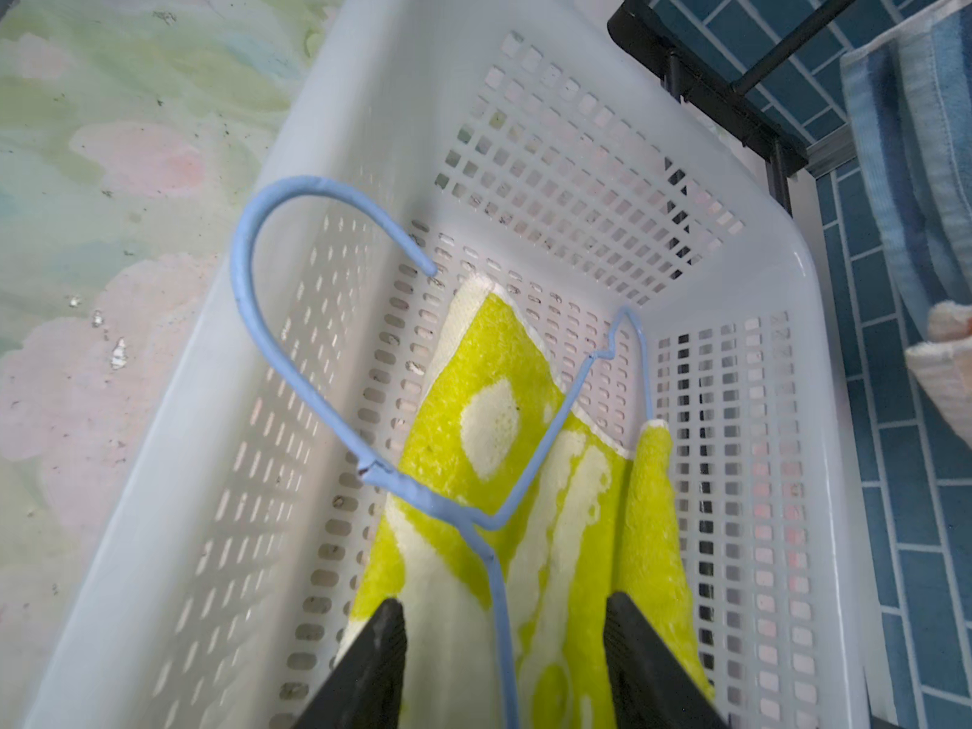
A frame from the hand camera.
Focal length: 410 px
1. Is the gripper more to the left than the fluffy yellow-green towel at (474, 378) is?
no
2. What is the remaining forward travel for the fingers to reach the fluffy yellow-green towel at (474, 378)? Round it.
10 cm
